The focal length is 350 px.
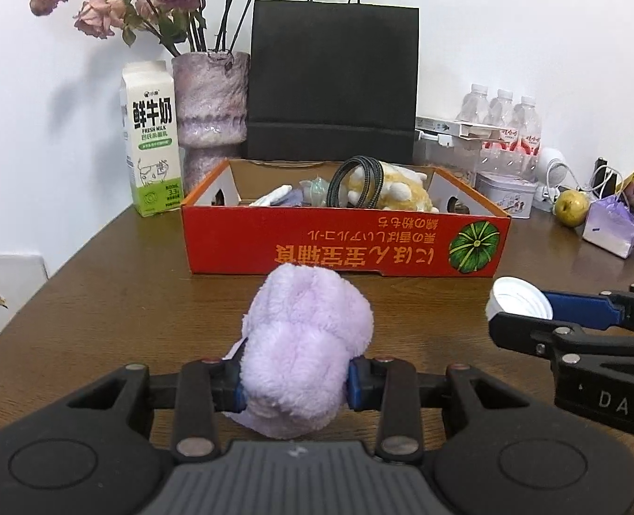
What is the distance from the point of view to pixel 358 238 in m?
0.317

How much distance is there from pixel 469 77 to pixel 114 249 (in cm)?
66.5

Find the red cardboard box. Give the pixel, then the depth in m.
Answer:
(348, 247), 0.321 m

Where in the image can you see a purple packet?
(608, 226)

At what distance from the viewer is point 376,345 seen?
25.0 centimetres

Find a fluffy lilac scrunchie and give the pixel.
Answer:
[306,345]

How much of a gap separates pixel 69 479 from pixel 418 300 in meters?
0.299

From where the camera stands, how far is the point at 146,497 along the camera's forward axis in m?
0.041

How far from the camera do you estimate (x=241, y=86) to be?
0.471 m

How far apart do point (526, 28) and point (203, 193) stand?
27.76 inches

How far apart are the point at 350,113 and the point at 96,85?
490 millimetres

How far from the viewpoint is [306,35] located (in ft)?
1.432

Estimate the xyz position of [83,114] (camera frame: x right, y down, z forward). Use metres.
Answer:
(-0.460, -0.288, 0.540)

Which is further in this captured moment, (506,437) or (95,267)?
(95,267)

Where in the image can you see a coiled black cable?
[355,181]

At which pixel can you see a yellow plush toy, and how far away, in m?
(399, 188), 0.343 m

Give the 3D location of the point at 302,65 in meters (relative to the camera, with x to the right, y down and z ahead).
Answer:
(-0.019, -0.280, 0.455)

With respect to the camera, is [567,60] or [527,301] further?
[567,60]

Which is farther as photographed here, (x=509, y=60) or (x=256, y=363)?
(x=509, y=60)

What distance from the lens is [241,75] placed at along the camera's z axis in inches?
18.25

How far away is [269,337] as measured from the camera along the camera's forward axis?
108mm

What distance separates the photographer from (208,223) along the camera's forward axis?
11.94 inches

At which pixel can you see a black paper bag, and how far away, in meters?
(332, 83), 0.468 meters
